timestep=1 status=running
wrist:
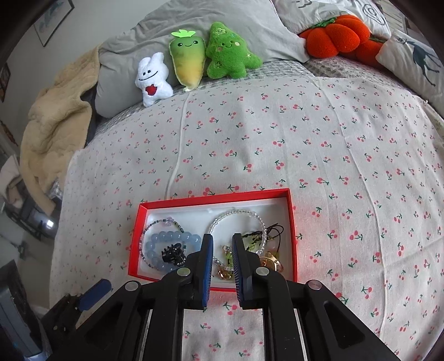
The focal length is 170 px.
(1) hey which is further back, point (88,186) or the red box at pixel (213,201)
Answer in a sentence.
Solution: Of point (88,186) and the red box at pixel (213,201), the one farther from the camera is point (88,186).
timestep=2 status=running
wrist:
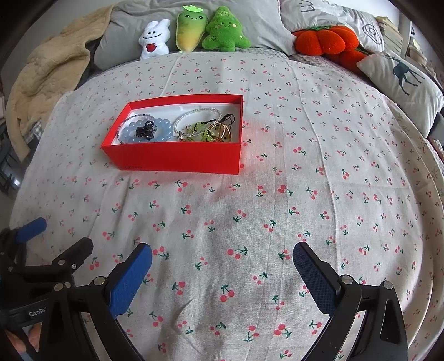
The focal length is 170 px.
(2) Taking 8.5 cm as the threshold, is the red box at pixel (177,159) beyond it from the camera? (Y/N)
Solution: Y.
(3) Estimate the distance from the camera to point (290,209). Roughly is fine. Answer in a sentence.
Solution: From where the picture was taken, point (290,209) is about 18 cm away.
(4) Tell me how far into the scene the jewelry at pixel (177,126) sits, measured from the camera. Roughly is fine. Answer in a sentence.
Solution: The jewelry at pixel (177,126) has a depth from the camera of 21 cm.
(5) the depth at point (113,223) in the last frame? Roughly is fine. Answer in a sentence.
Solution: The distance between the camera and point (113,223) in the last frame comes out to 18 cm.
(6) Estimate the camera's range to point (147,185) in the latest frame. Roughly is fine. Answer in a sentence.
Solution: The estimated depth of point (147,185) in the latest frame from the camera is 20 cm.
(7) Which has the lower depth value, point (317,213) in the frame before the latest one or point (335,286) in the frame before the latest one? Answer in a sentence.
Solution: Between point (317,213) in the frame before the latest one and point (335,286) in the frame before the latest one, the lens is nearest to point (335,286) in the frame before the latest one.
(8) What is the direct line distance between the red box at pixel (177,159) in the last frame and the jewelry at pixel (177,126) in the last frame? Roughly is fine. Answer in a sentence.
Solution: The red box at pixel (177,159) in the last frame and the jewelry at pixel (177,126) in the last frame are 5 cm apart.
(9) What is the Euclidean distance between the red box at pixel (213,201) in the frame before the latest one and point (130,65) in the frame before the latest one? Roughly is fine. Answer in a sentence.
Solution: Measured in 3D, the distance from the red box at pixel (213,201) in the frame before the latest one to point (130,65) in the frame before the latest one is 65 cm.
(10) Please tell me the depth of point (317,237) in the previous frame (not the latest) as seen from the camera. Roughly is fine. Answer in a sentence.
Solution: Looking through the camera, point (317,237) in the previous frame (not the latest) is about 17 cm away.
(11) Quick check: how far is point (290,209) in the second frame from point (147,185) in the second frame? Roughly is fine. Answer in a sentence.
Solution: As the crow flies, point (290,209) in the second frame to point (147,185) in the second frame is 17 cm.
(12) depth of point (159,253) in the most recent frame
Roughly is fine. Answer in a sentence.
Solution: Point (159,253) in the most recent frame has a depth from the camera of 16 cm.
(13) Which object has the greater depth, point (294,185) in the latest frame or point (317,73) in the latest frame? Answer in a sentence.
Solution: Of point (294,185) in the latest frame and point (317,73) in the latest frame, the one with the larger depth is point (317,73) in the latest frame.
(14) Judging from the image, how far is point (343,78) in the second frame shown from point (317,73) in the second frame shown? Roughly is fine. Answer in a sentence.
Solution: The actual distance between point (343,78) in the second frame shown and point (317,73) in the second frame shown is close to 8 cm.
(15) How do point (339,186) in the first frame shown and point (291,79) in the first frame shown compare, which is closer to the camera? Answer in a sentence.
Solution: In the depth comparison of point (339,186) in the first frame shown and point (291,79) in the first frame shown, the closer one is point (339,186) in the first frame shown.
